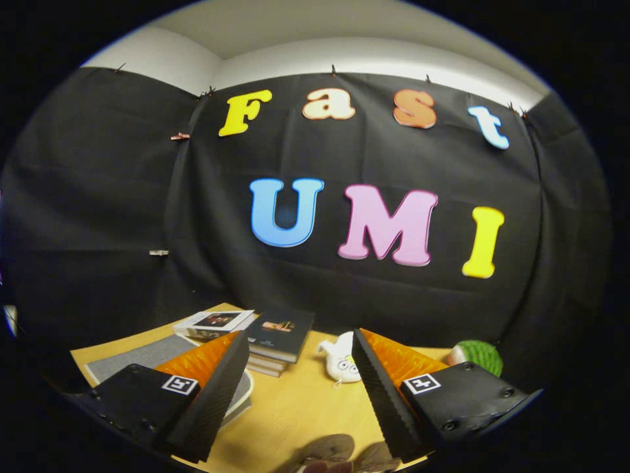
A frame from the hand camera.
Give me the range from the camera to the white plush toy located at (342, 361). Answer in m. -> 0.455 m
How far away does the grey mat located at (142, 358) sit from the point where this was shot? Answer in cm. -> 25.4 cm
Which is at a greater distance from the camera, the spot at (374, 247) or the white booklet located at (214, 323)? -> the spot at (374, 247)
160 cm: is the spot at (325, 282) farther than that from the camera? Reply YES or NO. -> NO
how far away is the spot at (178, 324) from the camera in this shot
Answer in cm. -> 58.7 cm
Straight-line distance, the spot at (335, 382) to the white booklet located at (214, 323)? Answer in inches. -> 16.3 in
